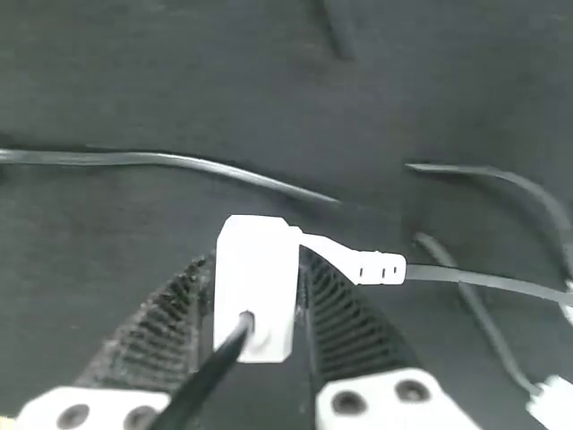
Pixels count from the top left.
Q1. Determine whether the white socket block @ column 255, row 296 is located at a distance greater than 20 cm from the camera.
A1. No

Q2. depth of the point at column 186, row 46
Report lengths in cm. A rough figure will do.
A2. 15

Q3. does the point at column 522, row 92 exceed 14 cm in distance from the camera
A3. Yes

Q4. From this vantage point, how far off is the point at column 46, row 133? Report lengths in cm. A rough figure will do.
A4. 15

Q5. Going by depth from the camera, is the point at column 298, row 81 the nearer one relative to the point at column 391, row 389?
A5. No

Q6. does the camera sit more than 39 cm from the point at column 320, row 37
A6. No

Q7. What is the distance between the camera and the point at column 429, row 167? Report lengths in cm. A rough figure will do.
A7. 19

